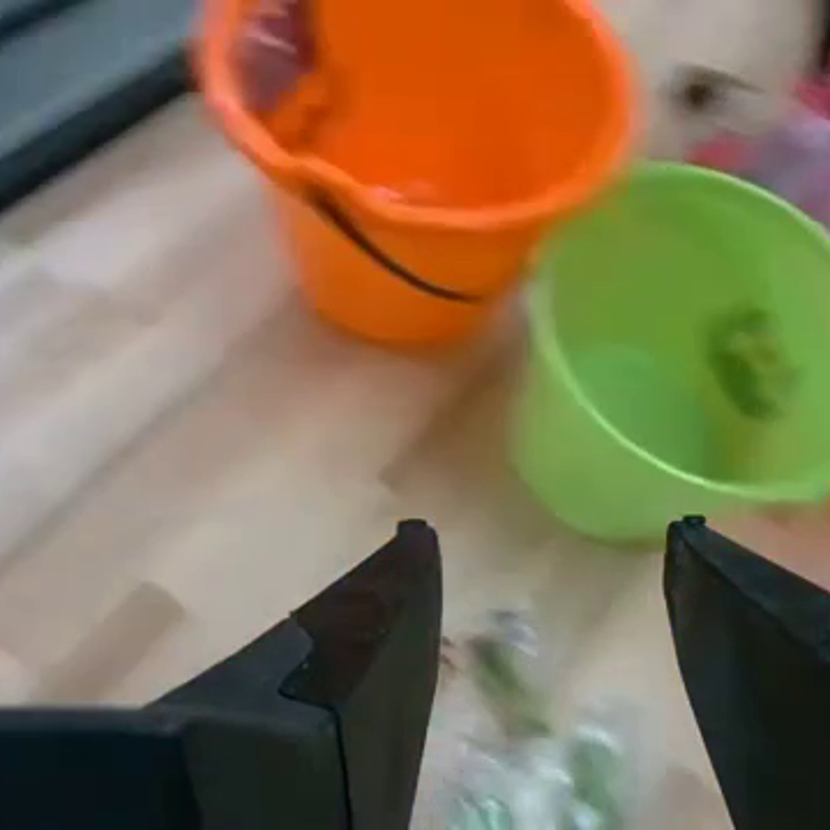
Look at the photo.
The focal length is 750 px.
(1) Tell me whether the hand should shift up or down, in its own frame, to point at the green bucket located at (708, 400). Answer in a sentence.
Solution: Move the gripper down.
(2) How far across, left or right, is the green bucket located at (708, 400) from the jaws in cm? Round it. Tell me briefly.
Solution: Best guess: 10 centimeters right.
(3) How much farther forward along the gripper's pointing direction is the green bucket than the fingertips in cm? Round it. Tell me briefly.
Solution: About 27 centimeters along the axis.
